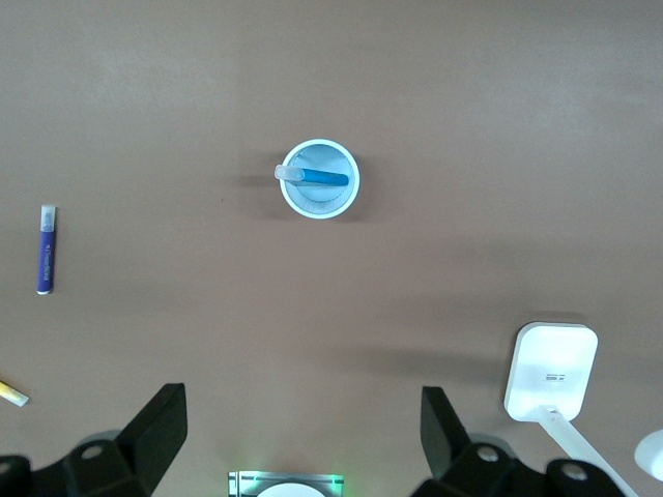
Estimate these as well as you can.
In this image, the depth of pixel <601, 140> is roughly 54.1 cm.
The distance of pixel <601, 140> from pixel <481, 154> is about 16.5 cm.
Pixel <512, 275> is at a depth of 59.0 cm.
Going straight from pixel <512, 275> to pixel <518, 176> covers 14.5 cm.
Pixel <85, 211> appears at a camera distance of 55.8 cm.
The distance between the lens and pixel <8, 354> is 61.4 cm.
